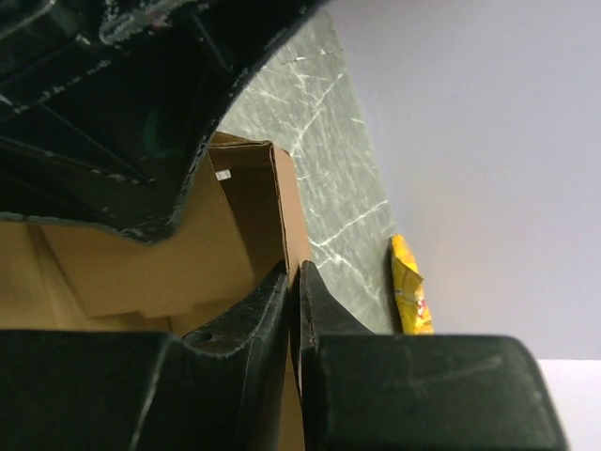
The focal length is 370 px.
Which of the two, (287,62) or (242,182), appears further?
(287,62)

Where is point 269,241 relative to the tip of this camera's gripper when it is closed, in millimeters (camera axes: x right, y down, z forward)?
(-13, -10, 23)

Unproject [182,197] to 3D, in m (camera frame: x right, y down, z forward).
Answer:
(-0.039, -0.008, 0.116)

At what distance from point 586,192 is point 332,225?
1.349 feet

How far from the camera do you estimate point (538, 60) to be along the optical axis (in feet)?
1.688

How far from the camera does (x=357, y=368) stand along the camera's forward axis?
3.2 cm

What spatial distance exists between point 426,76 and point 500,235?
298 millimetres

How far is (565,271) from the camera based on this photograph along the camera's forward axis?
61.7 centimetres

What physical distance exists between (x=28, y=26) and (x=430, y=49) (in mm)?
608

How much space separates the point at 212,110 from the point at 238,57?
0.63 inches

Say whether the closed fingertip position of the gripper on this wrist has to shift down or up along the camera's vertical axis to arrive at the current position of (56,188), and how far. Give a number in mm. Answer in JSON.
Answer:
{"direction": "up", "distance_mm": 28}

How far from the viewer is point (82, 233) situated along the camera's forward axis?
0.157 metres

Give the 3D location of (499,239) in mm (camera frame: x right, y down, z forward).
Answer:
(335, 27, 642)

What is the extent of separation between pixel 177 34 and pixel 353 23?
604 mm

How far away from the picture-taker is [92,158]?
84 mm

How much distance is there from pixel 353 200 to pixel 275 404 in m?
0.449

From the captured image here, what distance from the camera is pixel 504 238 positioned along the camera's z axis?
63.7 cm

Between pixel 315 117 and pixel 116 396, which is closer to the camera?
pixel 116 396

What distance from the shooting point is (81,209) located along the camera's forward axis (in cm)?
10.5

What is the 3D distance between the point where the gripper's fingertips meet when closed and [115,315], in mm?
103

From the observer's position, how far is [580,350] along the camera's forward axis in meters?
0.661

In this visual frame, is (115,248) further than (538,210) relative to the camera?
No

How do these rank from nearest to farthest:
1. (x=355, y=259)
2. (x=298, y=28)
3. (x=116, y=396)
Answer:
(x=116, y=396)
(x=298, y=28)
(x=355, y=259)

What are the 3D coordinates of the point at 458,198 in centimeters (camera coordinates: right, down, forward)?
(26.3, -4.3, 64.2)

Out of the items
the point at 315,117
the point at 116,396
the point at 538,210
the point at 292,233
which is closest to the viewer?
the point at 116,396

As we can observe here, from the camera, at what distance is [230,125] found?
306mm

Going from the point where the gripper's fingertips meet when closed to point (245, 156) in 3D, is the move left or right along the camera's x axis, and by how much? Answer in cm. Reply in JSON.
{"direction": "left", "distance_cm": 2.0}
